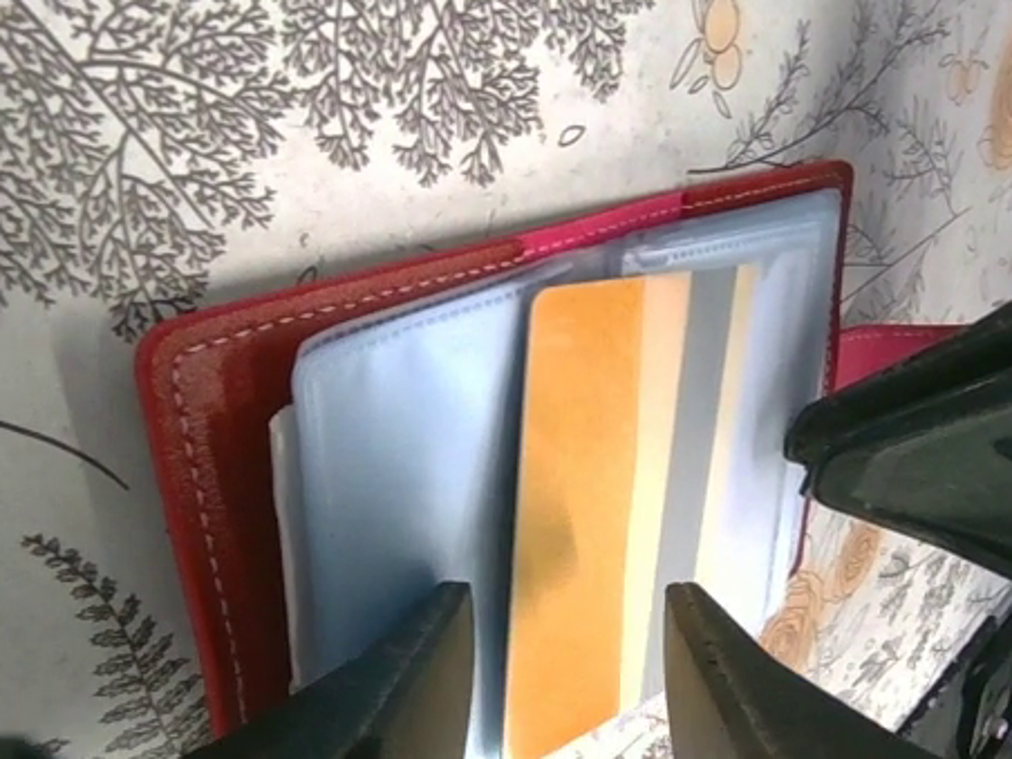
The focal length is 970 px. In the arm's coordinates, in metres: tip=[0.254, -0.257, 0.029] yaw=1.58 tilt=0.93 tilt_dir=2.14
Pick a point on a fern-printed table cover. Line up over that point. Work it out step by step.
Fern-printed table cover: at (10, 135)
Where the gripper would land: (534, 573)
Error right in the image ≈ -0.058 m
Error up in the image ≈ 0.071 m
Image right, in the arm's axes = (cos(yaw), sin(yaw)) = (cos(1.58), sin(1.58)) = (-0.009, 1.000)
Image up, in the arm's axes = (-sin(yaw), cos(yaw)) = (-1.000, -0.009)
Move = error right × image right + error up × image up = -0.058 × (-0.009, 1.000) + 0.071 × (-1.000, -0.009) = (-0.070, -0.059) m
Target = tip + move = (0.254, -0.257) + (-0.070, -0.059) = (0.184, -0.316) m
Length of the move = √((-0.070)² + (-0.059)²) = 0.092 m
Already lined up (within 0.02 m)? 0.092 ≥ 0.02, so no
